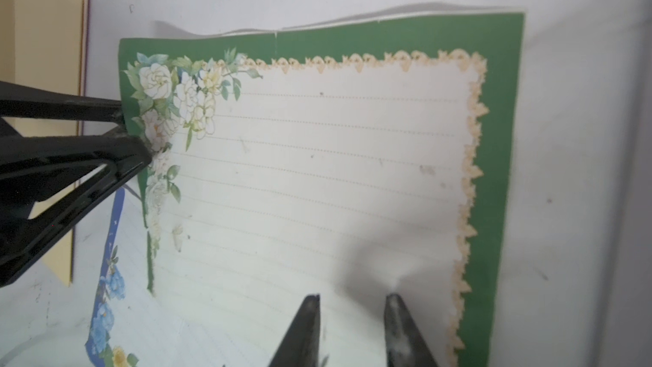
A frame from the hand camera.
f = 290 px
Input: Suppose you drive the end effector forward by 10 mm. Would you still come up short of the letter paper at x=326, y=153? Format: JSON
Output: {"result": true}
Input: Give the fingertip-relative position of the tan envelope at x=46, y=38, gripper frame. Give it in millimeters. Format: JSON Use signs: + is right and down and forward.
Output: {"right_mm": -215, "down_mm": -64, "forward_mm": 147}
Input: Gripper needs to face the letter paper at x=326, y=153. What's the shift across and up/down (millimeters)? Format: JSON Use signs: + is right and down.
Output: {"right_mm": -10, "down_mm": -41}
